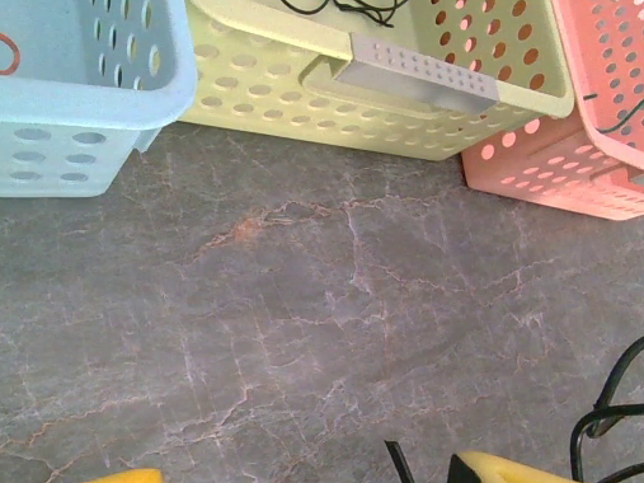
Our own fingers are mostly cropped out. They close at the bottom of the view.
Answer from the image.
So if I just push forward from here, do I pass within 3 centimetres of the yellow basket at [272, 64]? Write 1 for yes and 0 for no. 0
What do the fingertips have to move, sideways, up/down and forward/back, to reach the blue basket at [106, 76]? Measure in cm. Left: 7.4 centimetres; up: 6.5 centimetres; forward: 12.7 centimetres.
What's the distance to the yellow basket at [272, 64] from the camera position? Measure in cm. Approx. 18.3 centimetres.
